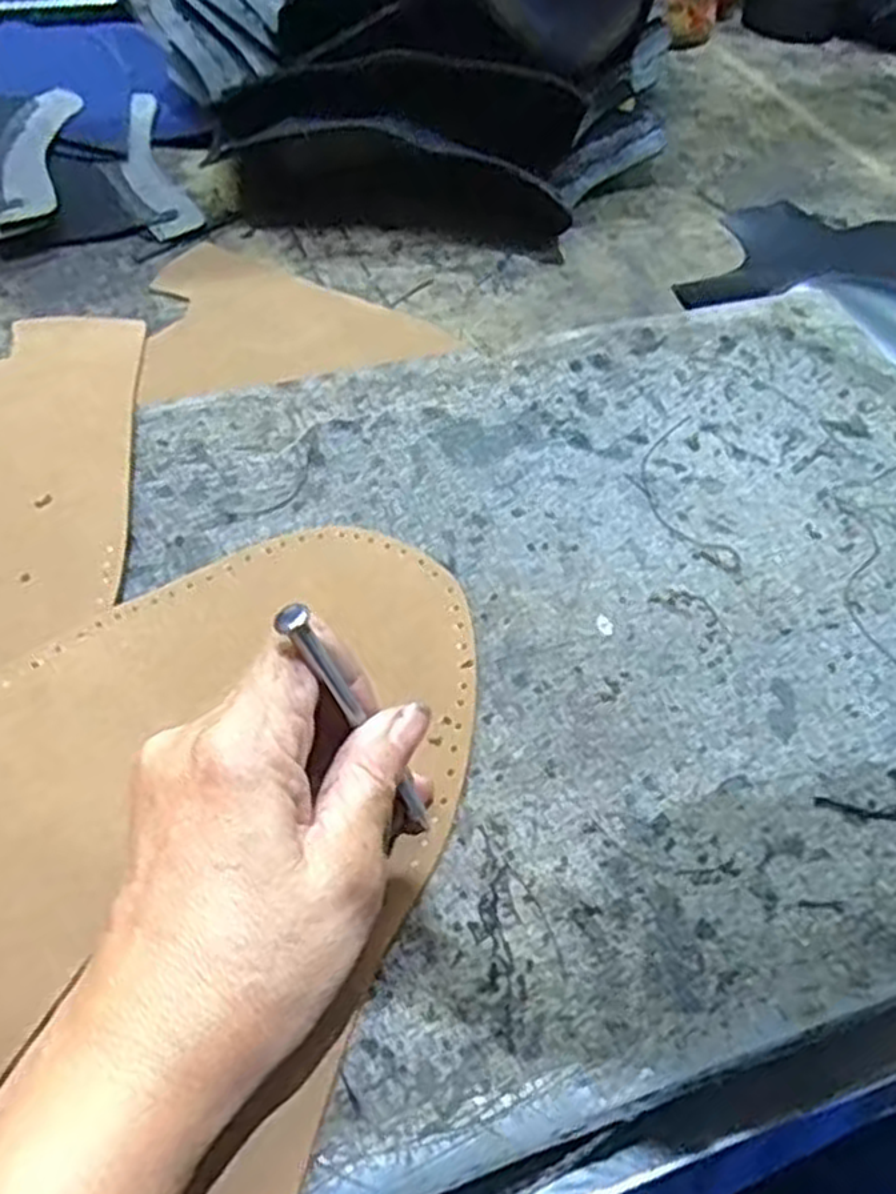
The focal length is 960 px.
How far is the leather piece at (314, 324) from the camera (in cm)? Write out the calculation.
Endpoints: (138, 393), (456, 340)
Physical size ≈ 20.0 cm
Size in pixels = sqrt((456 - 138)^2 + (393 - 340)^2) = 322 px
Depth = focal length * physical size / size in pixels = 960 * 20.0 / 322 = 59.6 cm
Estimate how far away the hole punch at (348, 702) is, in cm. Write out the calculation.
Endpoints: (283, 606), (422, 832)
Physical size ≈ 7.2 cm
Size in pixels = sqrt((422 - 283)^2 + (832 - 606)^2) = 265 px
Depth = focal length * physical size / size in pixels = 960 * 7.2 / 265 = 26.1 cm
